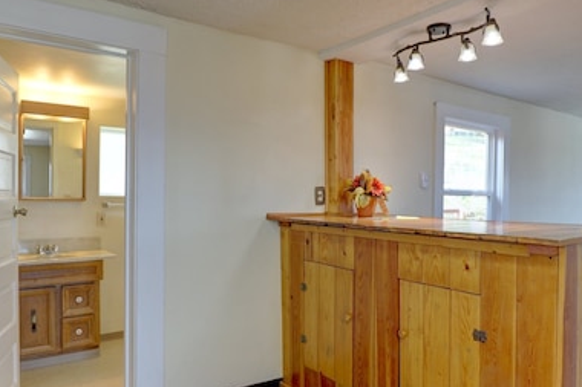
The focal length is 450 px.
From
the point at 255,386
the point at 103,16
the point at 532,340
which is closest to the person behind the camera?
the point at 532,340

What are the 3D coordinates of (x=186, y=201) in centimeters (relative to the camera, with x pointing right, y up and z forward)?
(-58, -4, 255)

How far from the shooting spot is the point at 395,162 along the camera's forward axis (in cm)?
347

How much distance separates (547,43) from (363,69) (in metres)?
1.18

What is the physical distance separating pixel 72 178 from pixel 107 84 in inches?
33.6

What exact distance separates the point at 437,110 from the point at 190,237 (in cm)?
231

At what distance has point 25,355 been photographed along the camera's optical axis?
327 cm

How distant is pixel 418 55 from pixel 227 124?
3.80 ft

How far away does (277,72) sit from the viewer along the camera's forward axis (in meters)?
2.87

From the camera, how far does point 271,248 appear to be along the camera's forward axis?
113 inches

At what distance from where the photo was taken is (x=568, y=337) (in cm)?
148

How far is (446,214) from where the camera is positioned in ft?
13.3

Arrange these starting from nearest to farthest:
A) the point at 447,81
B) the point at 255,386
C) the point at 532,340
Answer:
the point at 532,340 → the point at 255,386 → the point at 447,81

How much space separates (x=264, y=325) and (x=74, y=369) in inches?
60.1

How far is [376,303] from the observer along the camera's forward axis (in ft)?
7.11

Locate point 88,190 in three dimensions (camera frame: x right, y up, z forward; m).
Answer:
(-1.70, 0.02, 3.91)

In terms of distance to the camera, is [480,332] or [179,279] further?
[179,279]

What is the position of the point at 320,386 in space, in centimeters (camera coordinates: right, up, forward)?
(17, -110, 253)

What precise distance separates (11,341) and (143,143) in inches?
54.9

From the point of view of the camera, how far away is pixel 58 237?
12.4 feet

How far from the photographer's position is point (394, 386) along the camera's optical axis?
6.75 feet

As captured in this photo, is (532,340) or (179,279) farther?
(179,279)

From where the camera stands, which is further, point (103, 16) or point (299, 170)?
point (299, 170)
